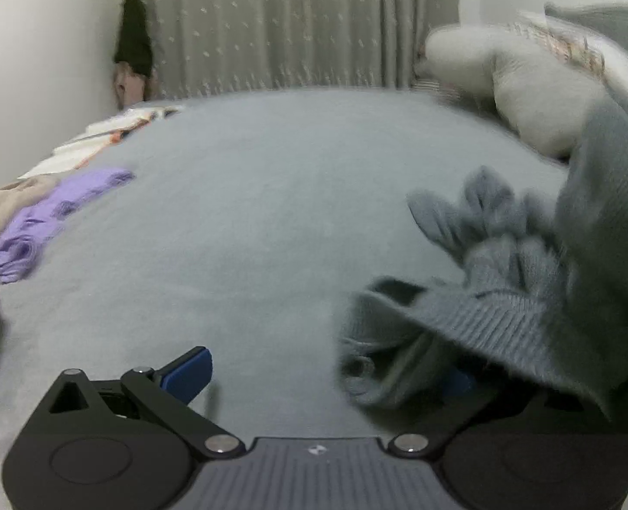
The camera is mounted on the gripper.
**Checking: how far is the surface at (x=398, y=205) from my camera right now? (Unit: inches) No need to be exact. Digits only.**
14

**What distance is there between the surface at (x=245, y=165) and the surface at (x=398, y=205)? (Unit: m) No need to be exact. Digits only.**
0.26

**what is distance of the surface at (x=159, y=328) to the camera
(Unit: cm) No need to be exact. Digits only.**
21

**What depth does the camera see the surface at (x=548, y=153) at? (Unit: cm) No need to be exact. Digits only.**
51

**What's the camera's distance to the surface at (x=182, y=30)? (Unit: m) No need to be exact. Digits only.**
1.82

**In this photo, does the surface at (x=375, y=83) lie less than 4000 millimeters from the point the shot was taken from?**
yep

